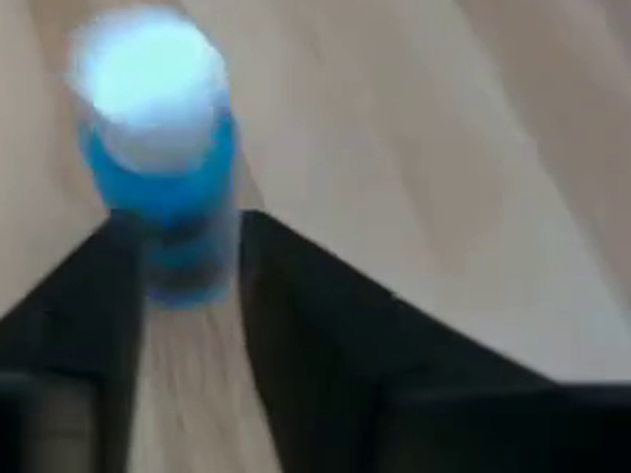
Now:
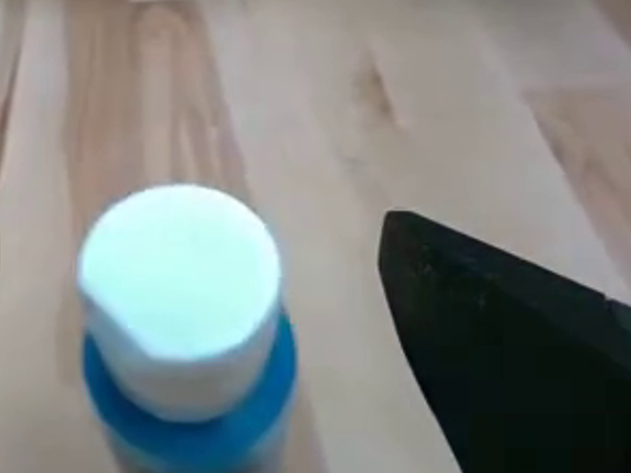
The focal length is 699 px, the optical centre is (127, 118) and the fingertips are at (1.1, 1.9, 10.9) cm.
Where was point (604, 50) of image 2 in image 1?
out of view
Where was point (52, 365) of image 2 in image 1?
[55, 190]
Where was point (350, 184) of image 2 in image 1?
[274, 12]
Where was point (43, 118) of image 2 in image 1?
out of view
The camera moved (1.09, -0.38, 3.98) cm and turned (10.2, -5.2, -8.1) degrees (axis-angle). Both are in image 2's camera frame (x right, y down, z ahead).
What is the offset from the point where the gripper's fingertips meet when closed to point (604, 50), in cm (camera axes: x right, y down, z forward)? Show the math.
Same point in image 1: out of view, so can't triangulate
Depth by eye ~ 24.4 cm
Right of the camera ~ 16.9 cm
Down from the camera ~ -2.4 cm
From the fingertips = (right, down, depth) - fingertips = (16.9, -2.4, 24.4) - (1.1, 1.9, 10.9) = (15.8, -4.3, 13.5) cm
Would the fingertips close on that exact spot? no
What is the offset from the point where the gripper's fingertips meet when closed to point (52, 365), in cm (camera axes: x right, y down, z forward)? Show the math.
Same point in image 1: (55, 190)
Lens distortion: small
With the camera's turn undone = (55, 190) rotated by (-10.2, 5.2, 8.1) degrees = (99, 312)
Disparity in y = 312 - 365 = -53 px
Pixels from centre = 312 - 118 = 194 px
Depth = (focal length * move down - pixels from centre * move ahead) / disparity = (699 * (-0.38) - 194 * 3.98) / (-53) = (-265.62 - 772.12) / (-53) = -1037.74 / (-53) = 19.6 cm
Right of the camera = (x - centre x) * depth / focal length = (52 - 127) * 19.6 / 699 = -2.1 cm
Down from the camera = (y - centre y) * depth / focal length = (365 - 118) * 19.6 / 699 = 6.9 cm
From the fingertips = (right, down, depth) - fingertips = (-2.1, 6.9, 19.6) - (1.1, 1.9, 10.9) = (-3.2, 5.0, 8.7) cm
Would the fingertips close on that exact spot? no
